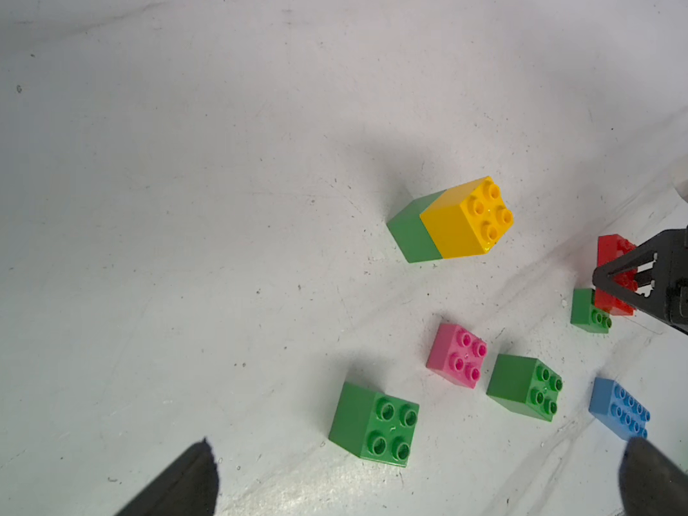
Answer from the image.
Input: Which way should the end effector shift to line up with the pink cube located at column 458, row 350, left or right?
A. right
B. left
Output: A
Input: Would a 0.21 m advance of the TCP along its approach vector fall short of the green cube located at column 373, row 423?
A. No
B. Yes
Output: A
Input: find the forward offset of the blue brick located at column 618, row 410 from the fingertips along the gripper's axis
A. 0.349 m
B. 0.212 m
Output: B
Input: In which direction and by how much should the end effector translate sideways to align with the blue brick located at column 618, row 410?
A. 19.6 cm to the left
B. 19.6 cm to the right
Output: B
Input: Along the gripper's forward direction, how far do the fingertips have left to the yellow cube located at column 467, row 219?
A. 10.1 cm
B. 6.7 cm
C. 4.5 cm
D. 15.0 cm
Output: D
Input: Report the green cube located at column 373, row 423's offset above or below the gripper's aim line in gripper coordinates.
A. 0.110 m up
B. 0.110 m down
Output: B
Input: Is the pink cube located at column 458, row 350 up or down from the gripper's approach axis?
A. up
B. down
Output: B
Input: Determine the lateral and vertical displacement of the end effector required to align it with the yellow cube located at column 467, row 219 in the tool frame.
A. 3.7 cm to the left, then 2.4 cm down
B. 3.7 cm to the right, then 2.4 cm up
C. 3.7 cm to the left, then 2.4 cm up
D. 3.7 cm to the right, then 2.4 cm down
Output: D
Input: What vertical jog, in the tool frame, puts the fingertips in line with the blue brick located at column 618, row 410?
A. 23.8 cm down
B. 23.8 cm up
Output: A
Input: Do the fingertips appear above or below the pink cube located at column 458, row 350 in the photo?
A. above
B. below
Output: B
